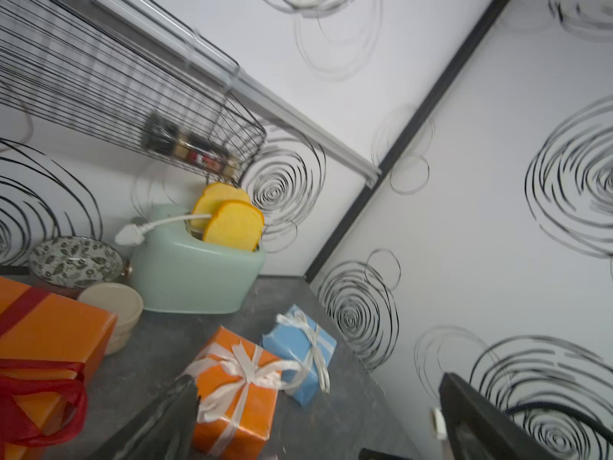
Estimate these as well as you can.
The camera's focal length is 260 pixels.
Q1. If the orange box at (64, 331) were pushed a little toward the right edge of the frame, would it get farther from the centre?
1: yes
2: no
A1. 2

Q2. Suppose the image is mirrored so that its left and right trade places. Is the orange box at (64, 331) then on the right or left side?
1: left
2: right
A2. 2

Q3. Turning the photo 90 degrees so its right edge becomes the bottom, would the white bow at (235, 361) be above or below the gripper?
1: above
2: below
A3. 1

